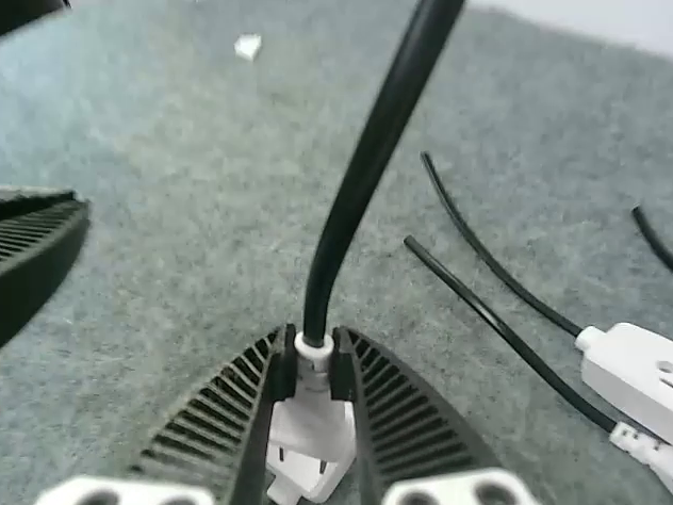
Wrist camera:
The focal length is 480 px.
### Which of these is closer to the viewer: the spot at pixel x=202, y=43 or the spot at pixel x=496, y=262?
spot at pixel x=496, y=262

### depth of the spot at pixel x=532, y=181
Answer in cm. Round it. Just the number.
28

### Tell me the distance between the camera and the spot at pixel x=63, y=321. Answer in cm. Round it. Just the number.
25

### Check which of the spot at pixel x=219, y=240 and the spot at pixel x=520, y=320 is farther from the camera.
spot at pixel x=219, y=240

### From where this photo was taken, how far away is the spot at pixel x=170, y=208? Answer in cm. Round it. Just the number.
29

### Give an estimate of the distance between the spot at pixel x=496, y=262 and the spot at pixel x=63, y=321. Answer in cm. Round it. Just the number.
22

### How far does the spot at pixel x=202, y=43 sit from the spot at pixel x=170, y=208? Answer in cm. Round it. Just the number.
20

